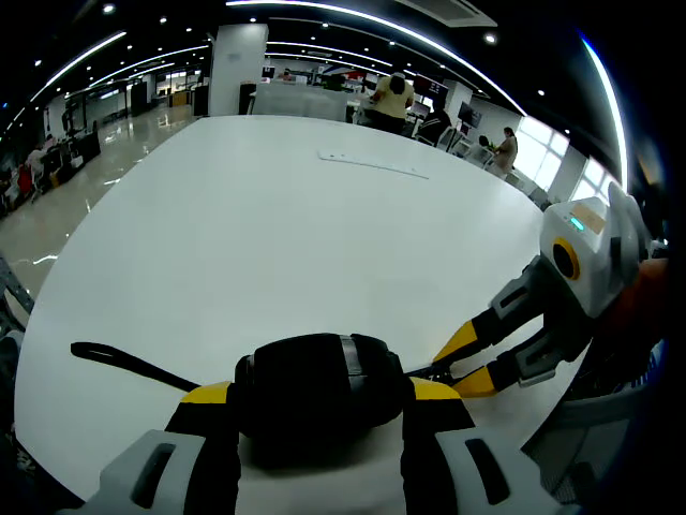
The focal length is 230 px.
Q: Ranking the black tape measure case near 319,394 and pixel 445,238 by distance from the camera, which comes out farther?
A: pixel 445,238
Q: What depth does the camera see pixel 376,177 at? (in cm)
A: 40.3
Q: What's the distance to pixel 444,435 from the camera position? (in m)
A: 0.057
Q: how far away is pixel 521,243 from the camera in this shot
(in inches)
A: 14.7
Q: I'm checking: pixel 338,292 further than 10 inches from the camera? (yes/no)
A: no
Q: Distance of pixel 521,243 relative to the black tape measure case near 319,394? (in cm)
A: 53.0
